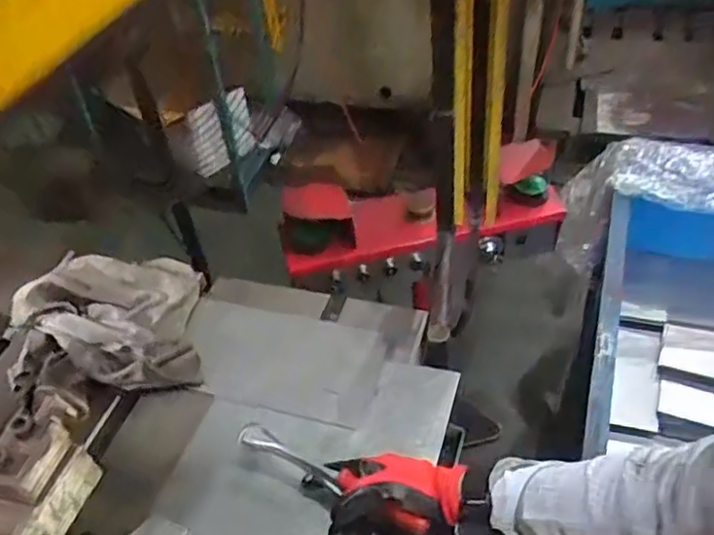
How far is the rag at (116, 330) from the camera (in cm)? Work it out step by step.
Endpoints: (9, 321), (189, 321)
True size ≈ 21.1 cm
Apparent size = 189 − 9 = 180 px
Focal length ≈ 650 px
Distance from the camera = focal length × true size ÷ apparent size = 650 × 21.1 ÷ 180 = 76.2 cm
